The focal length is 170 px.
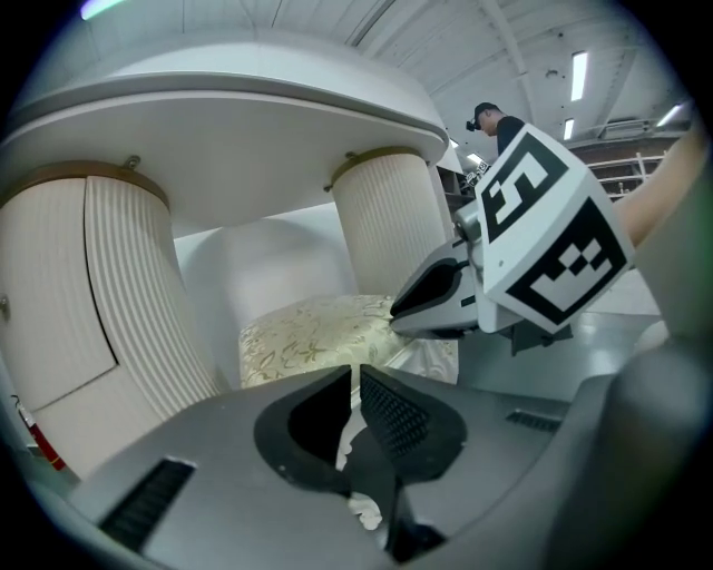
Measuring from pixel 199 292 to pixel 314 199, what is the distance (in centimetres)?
54.8

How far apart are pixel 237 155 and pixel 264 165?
0.224ft

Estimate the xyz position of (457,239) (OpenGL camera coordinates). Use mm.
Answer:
(102, 43, -150)

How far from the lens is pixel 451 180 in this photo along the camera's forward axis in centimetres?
115.5

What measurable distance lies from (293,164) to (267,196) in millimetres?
169

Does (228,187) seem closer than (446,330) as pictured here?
No

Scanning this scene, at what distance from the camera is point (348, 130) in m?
0.246

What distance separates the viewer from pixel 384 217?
36.8cm

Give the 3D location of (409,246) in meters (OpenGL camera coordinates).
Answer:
(0.127, 0.086, -0.380)

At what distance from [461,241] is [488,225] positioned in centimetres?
7.0

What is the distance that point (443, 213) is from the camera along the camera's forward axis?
105.5 cm

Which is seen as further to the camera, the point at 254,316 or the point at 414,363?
the point at 254,316

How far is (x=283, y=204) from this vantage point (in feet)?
1.742

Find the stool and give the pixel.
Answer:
(312,333)

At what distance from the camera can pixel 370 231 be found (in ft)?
1.281

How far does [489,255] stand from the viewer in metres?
0.074

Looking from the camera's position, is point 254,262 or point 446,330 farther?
point 254,262

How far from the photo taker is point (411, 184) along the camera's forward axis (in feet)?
1.142
